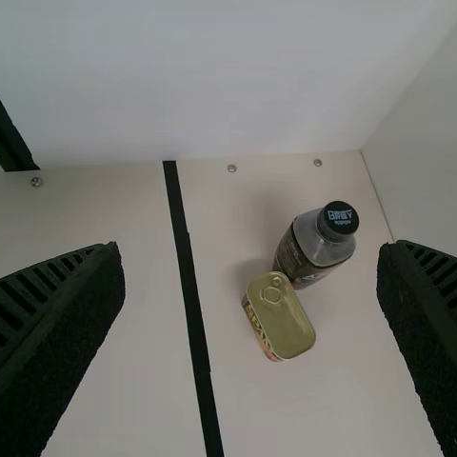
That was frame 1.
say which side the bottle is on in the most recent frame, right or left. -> right
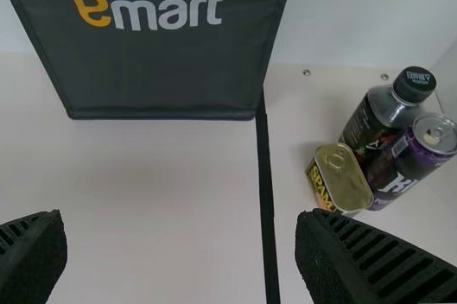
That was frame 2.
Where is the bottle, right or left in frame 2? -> right
